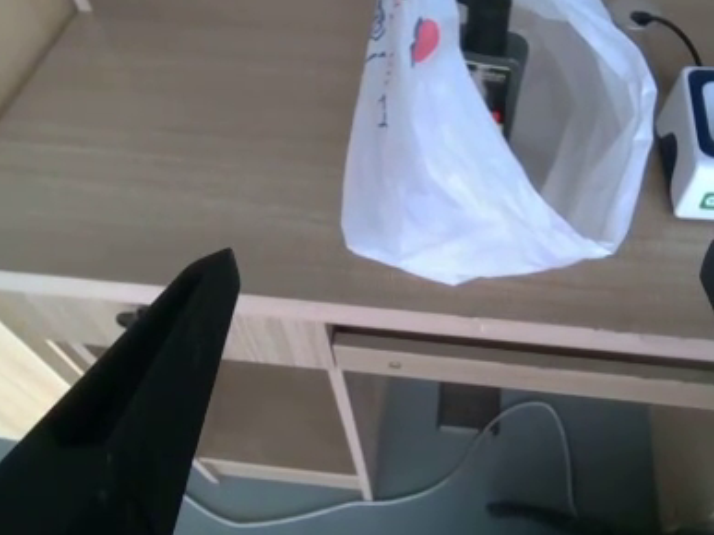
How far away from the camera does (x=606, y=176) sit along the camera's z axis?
0.389m

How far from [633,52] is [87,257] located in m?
0.411

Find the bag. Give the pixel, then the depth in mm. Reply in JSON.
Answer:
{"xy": [449, 189], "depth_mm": 351}

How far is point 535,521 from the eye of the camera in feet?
3.175

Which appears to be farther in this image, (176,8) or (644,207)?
(176,8)

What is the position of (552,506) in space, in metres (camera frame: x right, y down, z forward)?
(0.320, 0.396, 0.979)

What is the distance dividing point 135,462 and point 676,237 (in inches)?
18.08

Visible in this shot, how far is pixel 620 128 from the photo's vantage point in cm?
39.9

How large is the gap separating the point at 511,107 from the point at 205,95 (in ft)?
0.907

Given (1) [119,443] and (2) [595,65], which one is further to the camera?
(2) [595,65]

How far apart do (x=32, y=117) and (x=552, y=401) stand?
2.975ft

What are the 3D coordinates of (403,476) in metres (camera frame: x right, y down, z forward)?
(0.076, 0.357, 1.029)

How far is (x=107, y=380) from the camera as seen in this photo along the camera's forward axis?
92mm

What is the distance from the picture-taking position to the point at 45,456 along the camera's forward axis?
80 mm

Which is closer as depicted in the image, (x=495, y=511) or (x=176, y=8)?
(x=176, y=8)

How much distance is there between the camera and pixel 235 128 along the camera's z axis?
54.6 centimetres

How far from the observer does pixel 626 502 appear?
971 millimetres

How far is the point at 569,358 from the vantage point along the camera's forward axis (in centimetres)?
50.1
